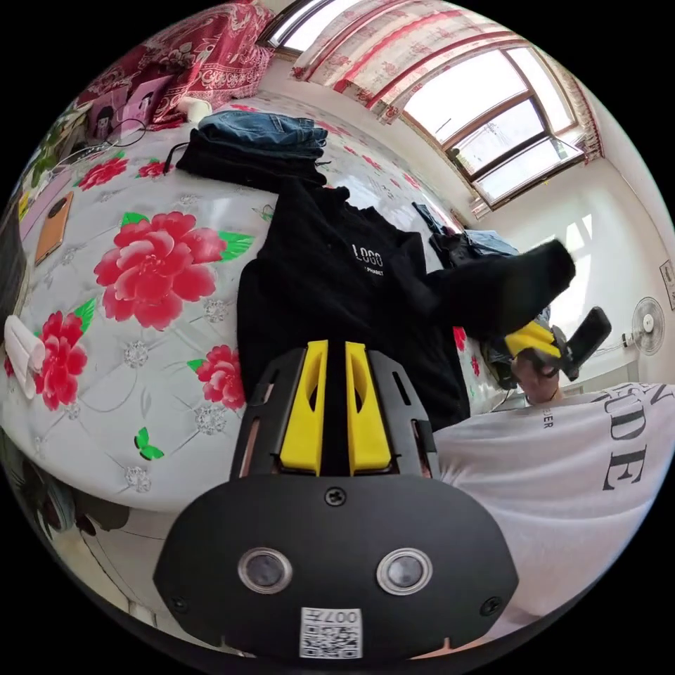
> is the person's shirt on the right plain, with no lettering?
no, it has lettering
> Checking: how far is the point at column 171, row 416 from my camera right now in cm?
19.3
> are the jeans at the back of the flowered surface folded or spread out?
They're folded and stacked on top of dark clothing.
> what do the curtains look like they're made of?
thin, patterned fabric
